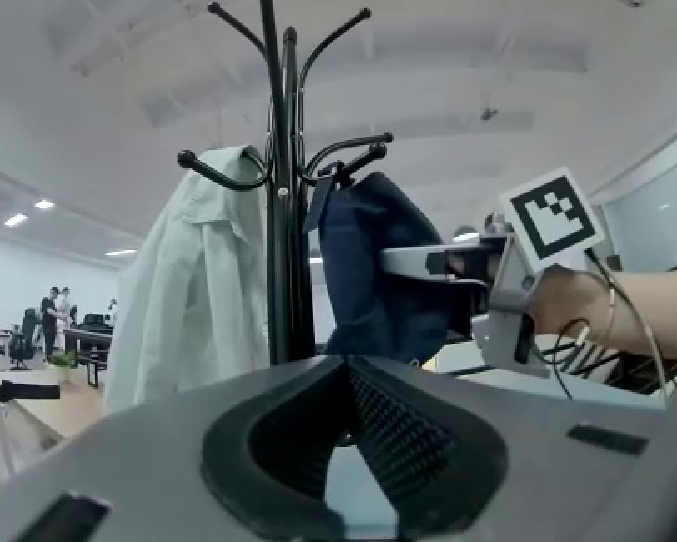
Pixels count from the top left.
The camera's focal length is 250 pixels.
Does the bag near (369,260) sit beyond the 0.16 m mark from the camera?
Yep
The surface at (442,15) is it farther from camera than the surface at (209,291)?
Yep
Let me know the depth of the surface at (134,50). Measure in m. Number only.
1.45
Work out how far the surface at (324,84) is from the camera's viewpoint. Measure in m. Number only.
2.40
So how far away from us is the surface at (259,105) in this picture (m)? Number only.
2.57
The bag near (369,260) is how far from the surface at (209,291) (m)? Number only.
0.22
